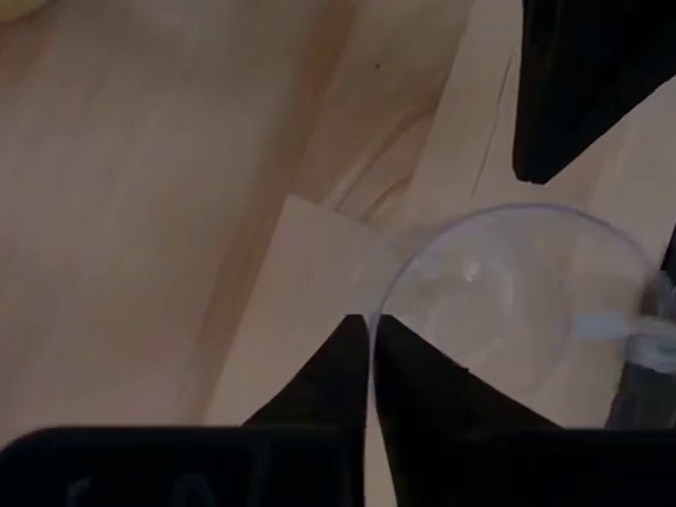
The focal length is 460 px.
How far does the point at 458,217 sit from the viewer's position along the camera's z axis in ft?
0.647

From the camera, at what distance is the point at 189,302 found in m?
0.165

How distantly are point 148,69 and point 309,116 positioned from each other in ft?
0.192

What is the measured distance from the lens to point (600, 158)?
219mm

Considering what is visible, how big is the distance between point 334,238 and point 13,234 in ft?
0.362

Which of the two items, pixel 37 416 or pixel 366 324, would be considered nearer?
pixel 366 324

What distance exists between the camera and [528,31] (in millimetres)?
130

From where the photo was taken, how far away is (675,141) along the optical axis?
23.4 cm

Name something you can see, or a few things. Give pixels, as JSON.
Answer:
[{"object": "handle", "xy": [666, 349]}, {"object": "small clear glass cup", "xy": [513, 324]}]

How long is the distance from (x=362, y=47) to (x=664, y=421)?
0.716ft

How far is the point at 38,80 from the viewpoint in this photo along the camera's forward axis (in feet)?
0.479

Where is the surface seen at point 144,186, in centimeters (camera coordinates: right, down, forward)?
(-6.8, -2.3, 15.8)

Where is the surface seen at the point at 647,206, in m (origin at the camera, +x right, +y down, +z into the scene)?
(0.156, -0.024, 0.231)

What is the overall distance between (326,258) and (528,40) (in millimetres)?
100

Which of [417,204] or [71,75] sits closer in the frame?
[71,75]

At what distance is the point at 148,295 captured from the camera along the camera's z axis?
6.33 inches

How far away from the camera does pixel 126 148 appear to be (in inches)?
6.12

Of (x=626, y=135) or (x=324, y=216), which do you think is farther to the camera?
(x=626, y=135)
